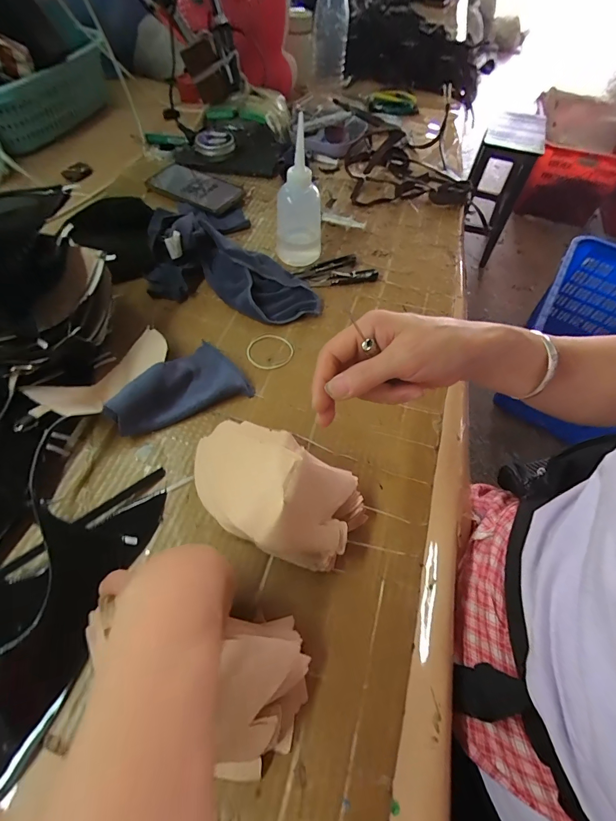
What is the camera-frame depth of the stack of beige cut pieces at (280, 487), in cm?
31.9
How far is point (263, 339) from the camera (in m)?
0.448
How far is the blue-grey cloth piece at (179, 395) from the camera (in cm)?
40.2
